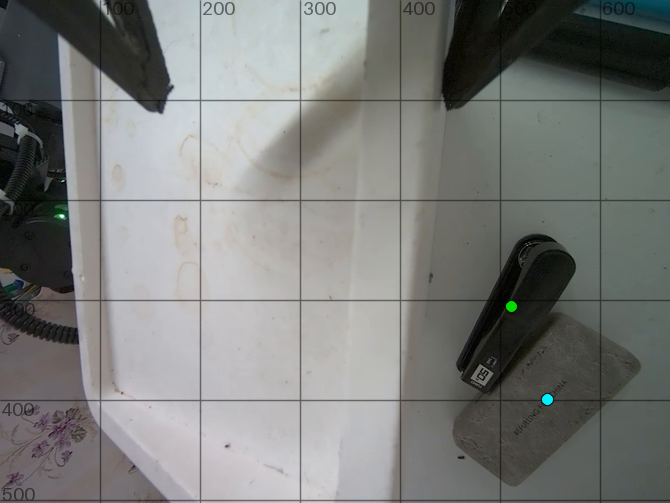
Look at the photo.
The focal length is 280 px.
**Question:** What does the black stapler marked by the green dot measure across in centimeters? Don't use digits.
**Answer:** five centimetres

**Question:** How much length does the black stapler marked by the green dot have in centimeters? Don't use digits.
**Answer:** fifteen centimetres

